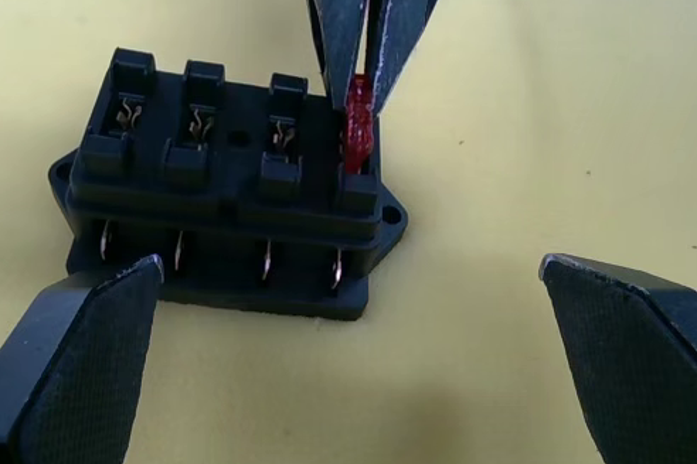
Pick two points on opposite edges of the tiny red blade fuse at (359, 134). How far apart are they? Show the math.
Real size ≈ 1.9 cm
Opposite edges: (359, 75), (359, 173)
Size in the image = 173 - 75 = 98 px
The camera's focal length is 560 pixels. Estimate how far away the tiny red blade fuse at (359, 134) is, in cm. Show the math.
Distance = focal length · real size / size in the image = 560 · 1.9 / 98 = 10.9 cm
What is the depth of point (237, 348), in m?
0.12
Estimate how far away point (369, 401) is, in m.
0.12
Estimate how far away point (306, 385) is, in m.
0.12
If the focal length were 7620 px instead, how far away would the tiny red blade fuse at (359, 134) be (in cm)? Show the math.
Distance = focal length · real size / size in the image = 7620 · 1.9 / 98 = 147.7 cm
